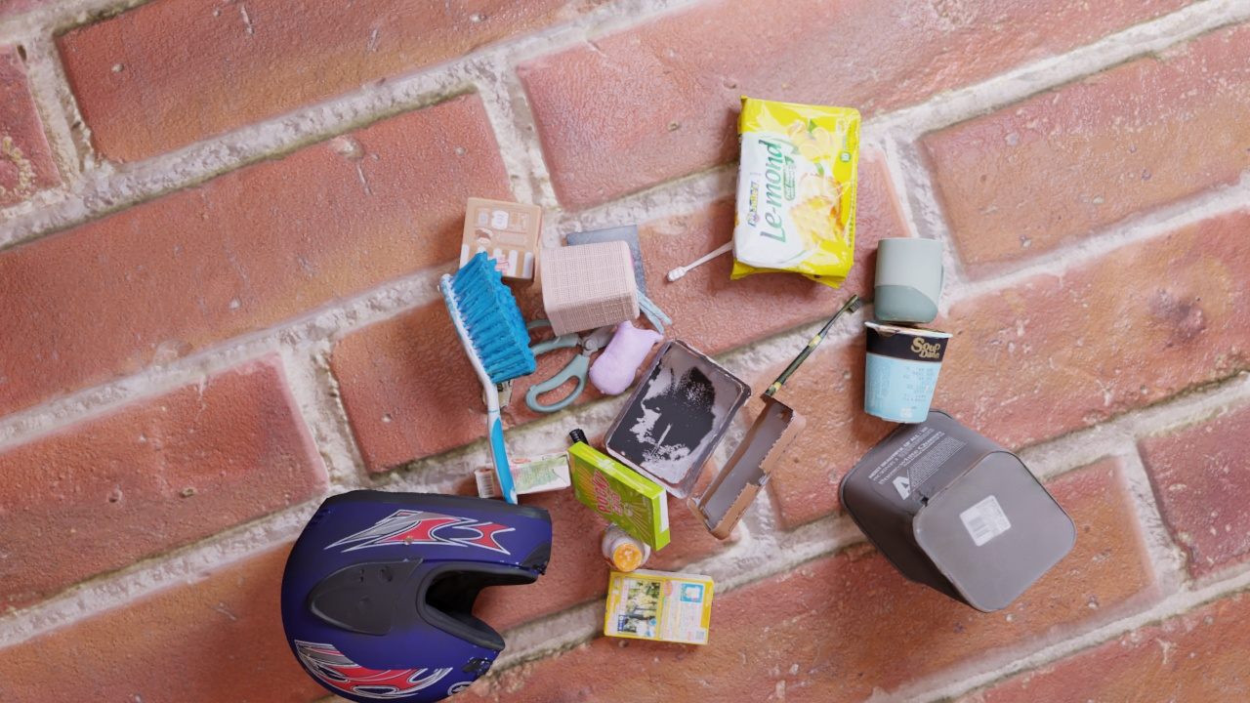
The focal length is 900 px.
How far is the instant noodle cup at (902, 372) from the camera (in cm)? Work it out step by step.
Endpoints: (906, 326), (906, 423)
Real size ≈ 12.7 cm
Size in the image = 423 - 326 = 97 px
Depth = focal length · real size / size in the image = 900 · 12.7 / 97 = 117.8 cm
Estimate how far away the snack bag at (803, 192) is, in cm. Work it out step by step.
Endpoints: (802, 104), (795, 273)
Real size ≈ 22.1 cm
Size in the image = √((802 - 795)² + (273 - 104)²) = 169 px
Depth = focal length · real size / size in the image = 900 · 22.1 / 169 = 117.7 cm
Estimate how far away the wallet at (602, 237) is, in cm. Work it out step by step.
Endpoints: (567, 245), (640, 245)
Real size ≈ 9.7 cm
Size in the image = 640 - 567 = 73 px
Depth = focal length · real size / size in the image = 900 · 9.7 / 73 = 119.6 cm
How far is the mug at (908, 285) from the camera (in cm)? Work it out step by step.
Endpoints: (908, 237), (908, 323)
Real size ≈ 11.4 cm
Size in the image = 323 - 237 = 86 px
Depth = focal length · real size / size in the image = 900 · 11.4 / 86 = 119.3 cm
